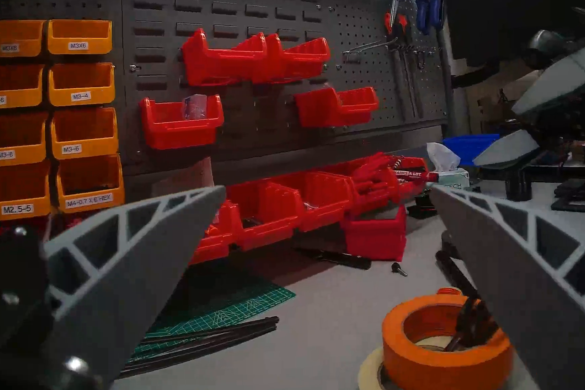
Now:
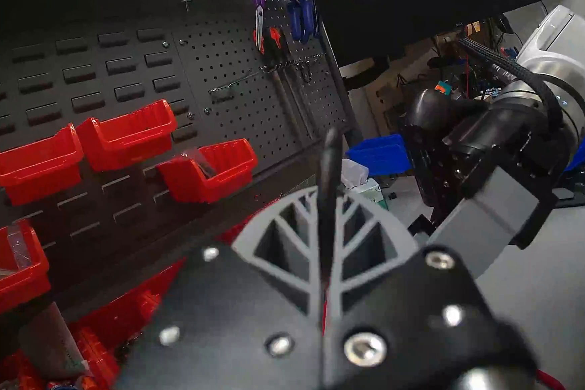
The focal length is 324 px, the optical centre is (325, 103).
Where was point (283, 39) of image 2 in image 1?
[408, 27]
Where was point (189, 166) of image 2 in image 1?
[328, 93]
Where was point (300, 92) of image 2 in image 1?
[413, 75]
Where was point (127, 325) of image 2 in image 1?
[244, 206]
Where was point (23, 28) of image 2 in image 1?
out of view
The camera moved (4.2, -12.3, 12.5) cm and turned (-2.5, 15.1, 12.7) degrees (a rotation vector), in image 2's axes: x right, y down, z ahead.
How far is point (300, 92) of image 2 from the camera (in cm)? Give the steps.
Match in image 1: (413, 75)
Lens distortion: small
Without the rotation = (413, 75) rotated by (2.5, -15.1, -12.7) degrees = (317, 53)
Parallax in y = 53 − 92 = -39 px
Pixels from centre = 53 − 103 = -50 px
Depth = (focal length × move down − pixels from centre × move ahead) ÷ parallax = (324 × (-12.3) − (-50) × 12.5) ÷ (-39) = (-3985.2 − (-625)) ÷ (-39) = -3360.2 ÷ (-39) = 86.2 cm
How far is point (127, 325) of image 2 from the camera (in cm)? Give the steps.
Match in image 1: (244, 206)
Lens distortion: too large to triangulate
Depth by eye ≈ 42.8 cm
